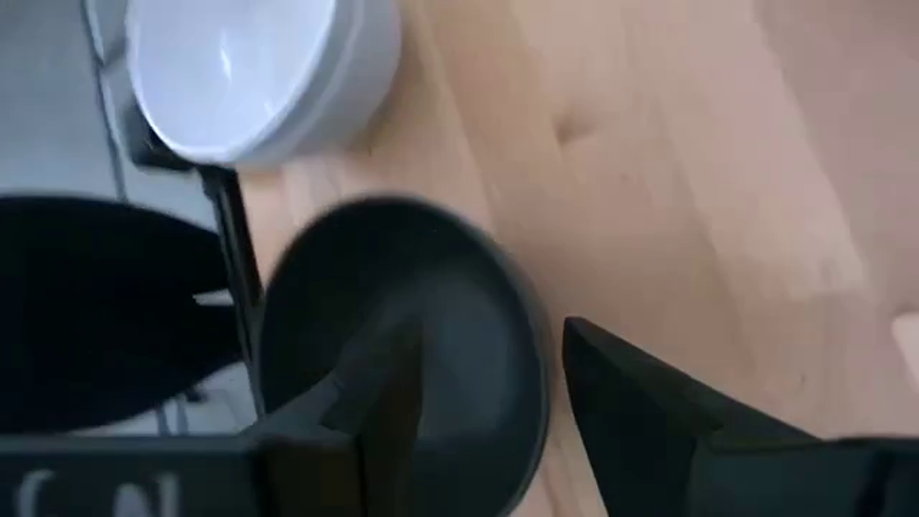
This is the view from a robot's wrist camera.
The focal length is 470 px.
**In the tool frame, what's the up-or-down component of the offset to the white bowl at (246, 72) from the tool axis?
A: 0.062 m up B: 0.062 m down**
A

**The white bowl at (246, 72) is on the left or the right of the end effector?
A: left B: right**
A

**What is the depth value of the white bowl at (246, 72)?
A: 0.268 m B: 1.236 m C: 0.575 m D: 0.125 m**
A

